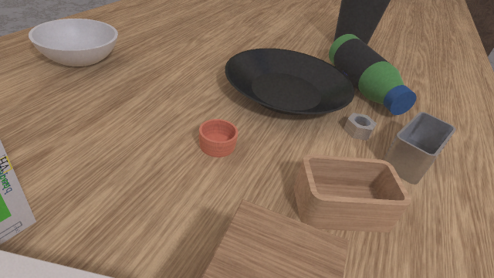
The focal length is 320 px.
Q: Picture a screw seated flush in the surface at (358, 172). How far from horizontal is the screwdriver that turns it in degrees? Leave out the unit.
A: 0
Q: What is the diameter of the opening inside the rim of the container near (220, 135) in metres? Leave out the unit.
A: 0.03
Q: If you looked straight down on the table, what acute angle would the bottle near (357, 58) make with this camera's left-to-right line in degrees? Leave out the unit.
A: 74
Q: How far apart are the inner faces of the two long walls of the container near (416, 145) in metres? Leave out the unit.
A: 0.03
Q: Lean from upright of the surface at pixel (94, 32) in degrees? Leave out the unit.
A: 29
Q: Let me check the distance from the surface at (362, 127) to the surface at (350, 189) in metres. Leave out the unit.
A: 0.08
